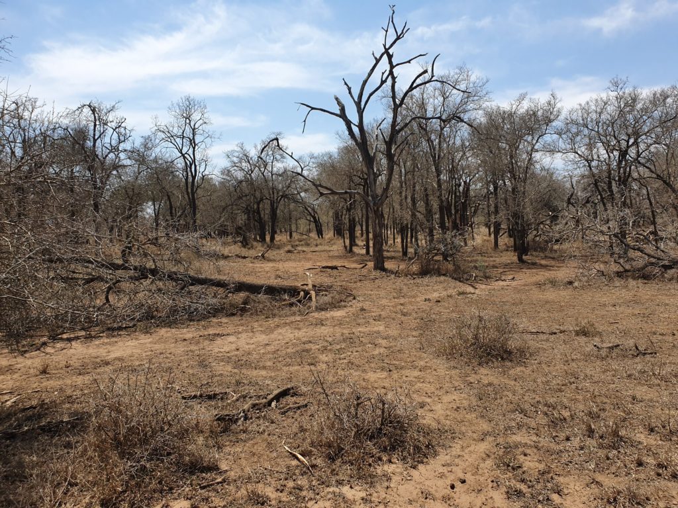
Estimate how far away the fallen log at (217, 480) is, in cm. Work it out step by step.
Endpoints: (200, 488), (229, 471)
True size ≈ 26.8 cm
Size in pixels = sqrt((229 - 200)^2 + (488 - 471)^2) = 34 px
Focal length ≈ 430 px
Depth = focal length * true size / size in pixels = 430 * 26.8 / 34 = 338.9 cm
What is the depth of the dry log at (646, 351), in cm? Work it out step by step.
Endpoints: (633, 345), (656, 354)
True size ≈ 34.5 cm
Size in pixels = sqrt((656 - 633)^2 + (354 - 345)^2) = 25 px
Depth = focal length * true size / size in pixels = 430 * 34.5 / 25 = 593.4 cm
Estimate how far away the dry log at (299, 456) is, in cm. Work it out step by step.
Endpoints: (281, 443), (312, 470)
True size ≈ 35.1 cm
Size in pixels = sqrt((312 - 281)^2 + (470 - 443)^2) = 41 px
Depth = focal length * true size / size in pixels = 430 * 35.1 / 41 = 368.1 cm
